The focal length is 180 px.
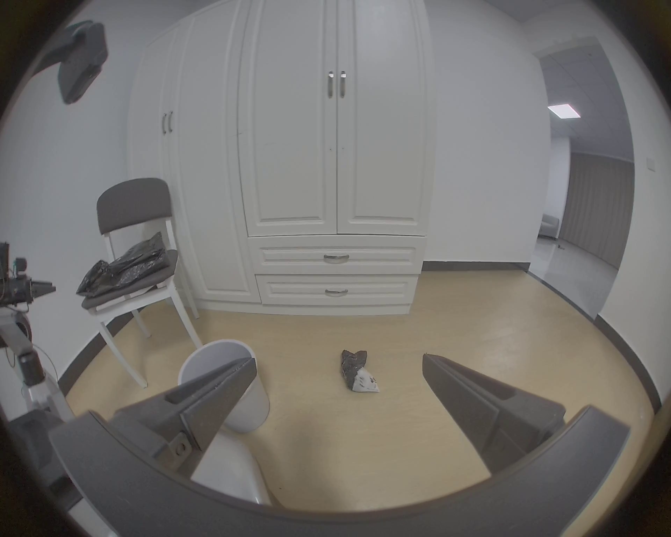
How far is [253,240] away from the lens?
0.762 meters

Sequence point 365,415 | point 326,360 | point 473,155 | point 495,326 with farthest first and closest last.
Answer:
1. point 473,155
2. point 495,326
3. point 326,360
4. point 365,415

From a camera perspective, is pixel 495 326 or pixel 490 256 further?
pixel 490 256

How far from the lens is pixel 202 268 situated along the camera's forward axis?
83.6 centimetres

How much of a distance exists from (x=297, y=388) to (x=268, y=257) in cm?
55.8

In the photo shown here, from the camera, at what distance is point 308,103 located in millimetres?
527

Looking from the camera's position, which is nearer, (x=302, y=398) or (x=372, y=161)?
(x=302, y=398)

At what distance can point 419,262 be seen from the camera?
0.788m

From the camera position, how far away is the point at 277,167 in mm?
638

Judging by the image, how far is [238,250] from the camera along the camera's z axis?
0.790m

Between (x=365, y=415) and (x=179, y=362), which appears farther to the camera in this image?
(x=179, y=362)

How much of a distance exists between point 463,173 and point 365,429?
1629mm

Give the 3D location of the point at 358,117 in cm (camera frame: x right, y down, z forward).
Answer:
(8.6, -56.3, 55.1)

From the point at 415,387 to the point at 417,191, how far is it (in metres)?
0.763

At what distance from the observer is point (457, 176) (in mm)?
1104

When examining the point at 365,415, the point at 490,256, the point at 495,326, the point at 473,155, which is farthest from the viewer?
the point at 490,256

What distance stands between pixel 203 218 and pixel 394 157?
0.875 m

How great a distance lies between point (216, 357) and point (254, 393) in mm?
179

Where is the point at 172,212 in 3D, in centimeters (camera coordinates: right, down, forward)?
(-82.2, -28.8, 69.7)

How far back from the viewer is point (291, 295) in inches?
35.20

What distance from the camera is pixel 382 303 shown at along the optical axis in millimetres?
908

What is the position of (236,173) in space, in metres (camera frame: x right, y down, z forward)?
(-0.408, -0.395, 0.640)

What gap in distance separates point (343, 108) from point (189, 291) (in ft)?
3.743
